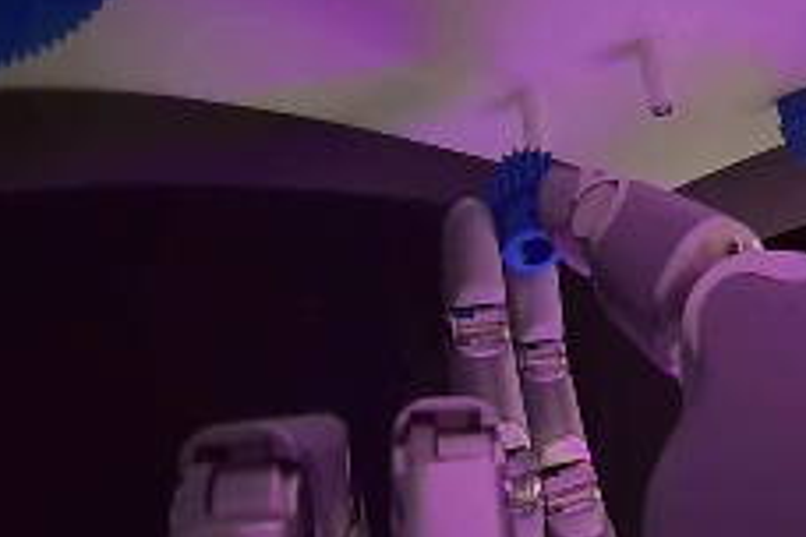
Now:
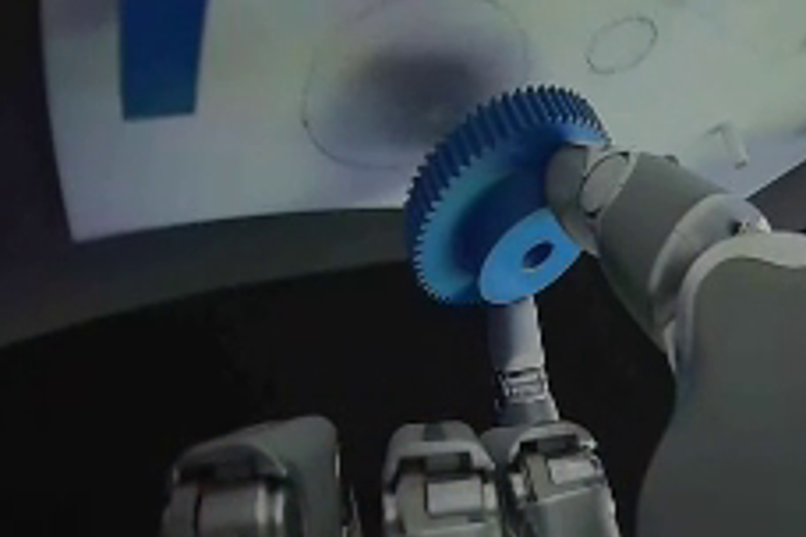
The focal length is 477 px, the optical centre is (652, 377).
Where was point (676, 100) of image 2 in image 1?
out of view
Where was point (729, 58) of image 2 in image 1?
out of view
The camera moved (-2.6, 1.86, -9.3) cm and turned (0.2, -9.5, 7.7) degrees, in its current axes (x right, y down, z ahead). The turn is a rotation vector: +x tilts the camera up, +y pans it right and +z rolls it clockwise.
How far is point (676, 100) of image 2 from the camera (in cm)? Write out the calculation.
In image 1: out of view, so can't triangulate
Depth by eye ~ 18.6 cm
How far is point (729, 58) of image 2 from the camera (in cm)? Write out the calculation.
In image 1: out of view, so can't triangulate
Depth by eye ~ 17.1 cm
